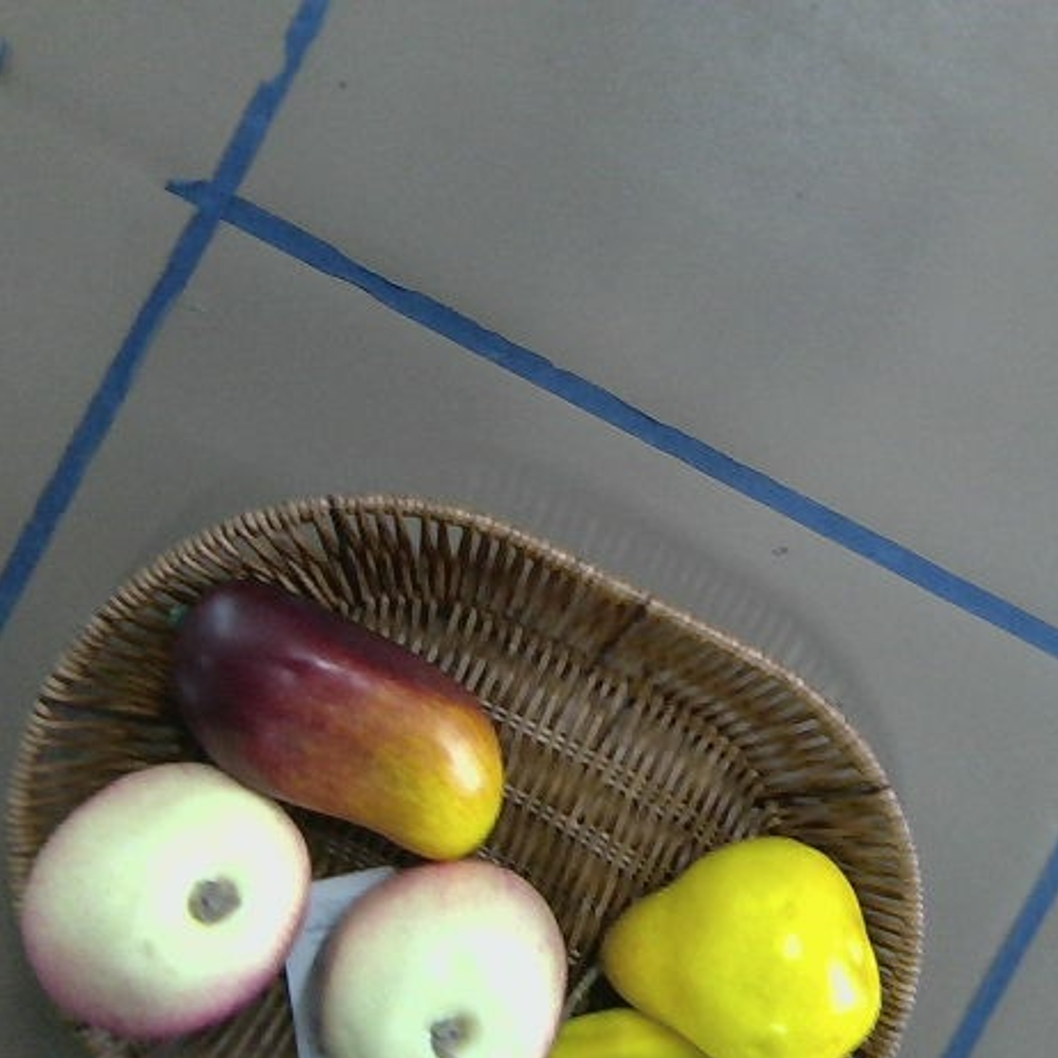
<question>how wide the stubby yellow pear-shaped fruit near [747, 956] is?
a: 114 mm
b: 78 mm</question>
<answer>b</answer>
<question>Of the basket and the stubby yellow pear-shaped fruit near [747, 956], which lies nearer to the camera?
a: the stubby yellow pear-shaped fruit
b: the basket</question>
<answer>a</answer>
